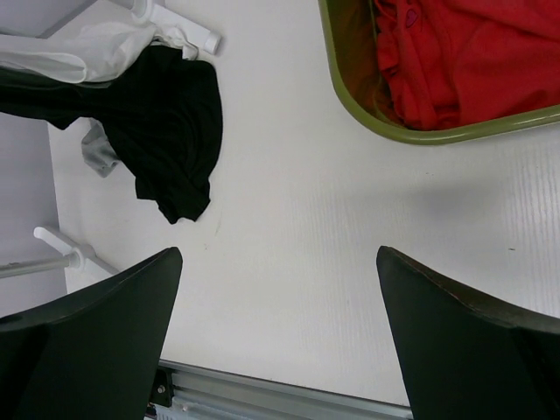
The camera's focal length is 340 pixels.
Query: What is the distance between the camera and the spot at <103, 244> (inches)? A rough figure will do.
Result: 28 inches
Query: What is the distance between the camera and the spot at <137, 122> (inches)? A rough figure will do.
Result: 23 inches
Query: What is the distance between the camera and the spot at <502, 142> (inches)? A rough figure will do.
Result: 13 inches
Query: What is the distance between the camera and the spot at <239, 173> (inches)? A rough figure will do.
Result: 20 inches
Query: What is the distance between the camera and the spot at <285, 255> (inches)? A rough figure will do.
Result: 19 inches
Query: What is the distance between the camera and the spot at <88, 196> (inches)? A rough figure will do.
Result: 29 inches
